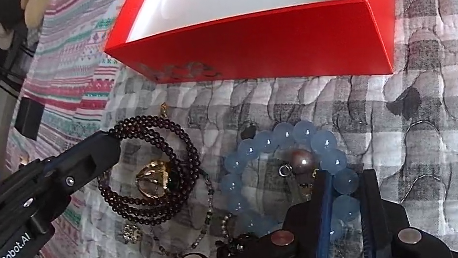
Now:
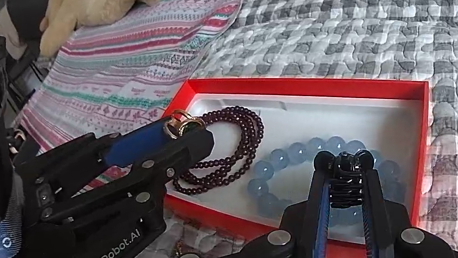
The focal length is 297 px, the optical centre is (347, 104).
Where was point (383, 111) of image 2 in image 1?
out of view
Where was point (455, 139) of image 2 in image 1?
out of view
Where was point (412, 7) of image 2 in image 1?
out of view
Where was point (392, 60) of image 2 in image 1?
out of view
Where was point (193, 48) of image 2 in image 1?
out of view
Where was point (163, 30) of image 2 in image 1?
out of view
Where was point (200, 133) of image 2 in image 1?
moved
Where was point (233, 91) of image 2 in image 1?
out of view
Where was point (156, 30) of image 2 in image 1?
out of view
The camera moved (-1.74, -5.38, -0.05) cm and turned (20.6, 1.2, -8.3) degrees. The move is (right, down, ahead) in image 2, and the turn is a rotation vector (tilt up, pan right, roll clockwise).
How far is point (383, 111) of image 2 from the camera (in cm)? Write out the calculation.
Match in image 1: out of view, so can't triangulate
Depth: about 17.1 cm
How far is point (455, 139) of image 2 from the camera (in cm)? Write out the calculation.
Match in image 1: out of view, so can't triangulate
Depth: about 19.5 cm
